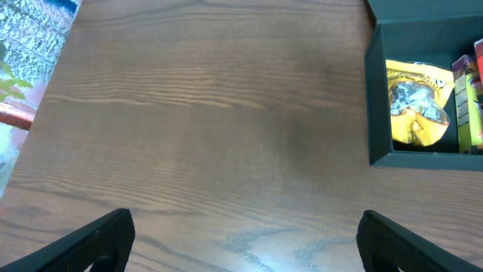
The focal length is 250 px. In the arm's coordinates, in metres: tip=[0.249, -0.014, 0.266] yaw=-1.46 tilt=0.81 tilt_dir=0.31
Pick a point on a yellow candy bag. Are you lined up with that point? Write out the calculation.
Yellow candy bag: at (421, 82)
Spot straight below the gripper: (282, 222)
Error right in the picture ≈ 0.196 m
Error up in the picture ≈ 0.175 m
Picture right, in the arm's axes = (cos(yaw), sin(yaw)) = (cos(-1.46), sin(-1.46)) = (0.111, -0.994)
Picture up, in the arm's axes = (-sin(yaw), cos(yaw)) = (0.994, 0.111)
Move = error right × picture right + error up × picture up = 0.196 × (0.111, -0.994) + 0.175 × (0.994, 0.111) = (0.196, -0.175) m
Goal = tip + move = (0.249, -0.014) + (0.196, -0.175) = (0.445, -0.189) m
Length of the move = √(0.196² + (-0.175)²) = 0.263 m
Lined up (within 0.02 m)? 0.263 ≥ 0.02, so no
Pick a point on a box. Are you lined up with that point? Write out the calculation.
Box: at (428, 30)
Spot straight below the gripper: (282, 222)
Error right in the picture ≈ 0.211 m
Error up in the picture ≈ 0.244 m
Picture right, in the arm's axes = (cos(yaw), sin(yaw)) = (cos(-1.46), sin(-1.46)) = (0.111, -0.994)
Picture up, in the arm's axes = (-sin(yaw), cos(yaw)) = (0.994, 0.111)
Move = error right × picture right + error up × picture up = 0.211 × (0.111, -0.994) + 0.244 × (0.994, 0.111) = (0.266, -0.183) m
Goal = tip + move = (0.249, -0.014) + (0.266, -0.183) = (0.515, -0.197) m
Length of the move = √(0.266² + (-0.183)²) = 0.323 m
Lined up (within 0.02 m)? 0.323 ≥ 0.02, so no
